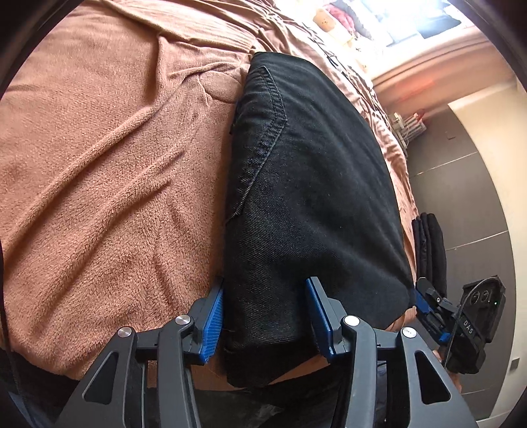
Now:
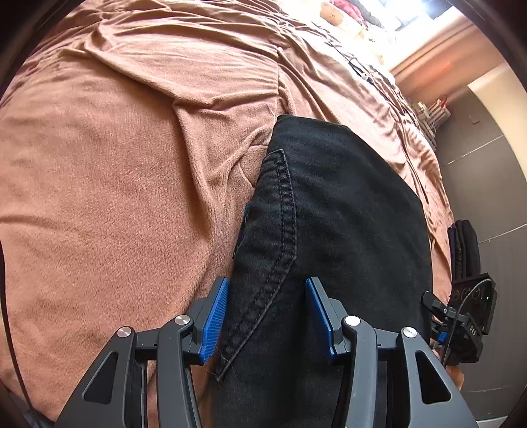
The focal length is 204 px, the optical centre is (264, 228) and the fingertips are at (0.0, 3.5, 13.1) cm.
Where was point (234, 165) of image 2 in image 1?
[193, 74]
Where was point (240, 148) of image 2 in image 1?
[202, 67]
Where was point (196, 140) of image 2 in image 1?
[167, 53]
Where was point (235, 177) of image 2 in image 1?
[191, 80]
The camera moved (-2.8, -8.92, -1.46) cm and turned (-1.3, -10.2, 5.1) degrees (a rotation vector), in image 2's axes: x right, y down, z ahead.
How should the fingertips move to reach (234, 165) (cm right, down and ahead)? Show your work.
Same point in image 1: (193, 74)
Lens distortion: too large to triangulate
Depth ≈ 16.5 cm
Right of the camera ≈ -2.5 cm
Down from the camera ≈ -5.3 cm
From the fingertips = (right, down, depth) − fingertips = (-2.5, -5.3, 16.5) − (0.0, 3.5, 13.1) = (-2.5, -8.8, 3.4) cm
Would closing now pinch that exact spot? no
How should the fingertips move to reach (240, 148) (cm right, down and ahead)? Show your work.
Same point in image 1: (202, 67)
Lens distortion: too large to triangulate
Depth ≈ 16.9 cm
Right of the camera ≈ -2.1 cm
Down from the camera ≈ -7.0 cm
From the fingertips = (right, down, depth) − fingertips = (-2.1, -7.0, 16.9) − (0.0, 3.5, 13.1) = (-2.1, -10.5, 3.8) cm
Would closing now pinch that exact spot? no
